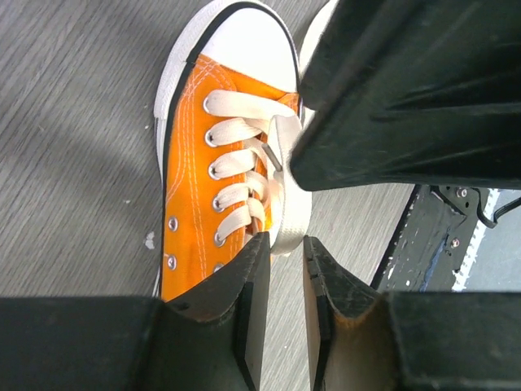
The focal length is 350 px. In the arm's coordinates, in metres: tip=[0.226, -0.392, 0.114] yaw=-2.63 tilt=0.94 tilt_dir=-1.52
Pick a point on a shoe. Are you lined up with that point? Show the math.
Shoe: at (226, 106)
Going straight down, the gripper lands at: (283, 239)
Gap right in the image ~ -0.011 m
Gap up in the image ~ 0.061 m
Image right, in the arm's axes = (cos(yaw), sin(yaw)) = (cos(-2.63), sin(-2.63)) = (-0.872, -0.490)
Image up, in the arm's axes = (-sin(yaw), cos(yaw)) = (0.490, -0.872)
Move = gap right * image right + gap up * image up = -0.011 * (-0.872, -0.490) + 0.061 * (0.490, -0.872) = (0.039, -0.048) m
Goal = tip + move = (0.226, -0.392) + (0.039, -0.048) = (0.265, -0.440) m
Length of the move = sqrt(0.039**2 + (-0.048)**2) = 0.062 m
Lined up (within 0.02 m)? 0.062 >= 0.02, so no
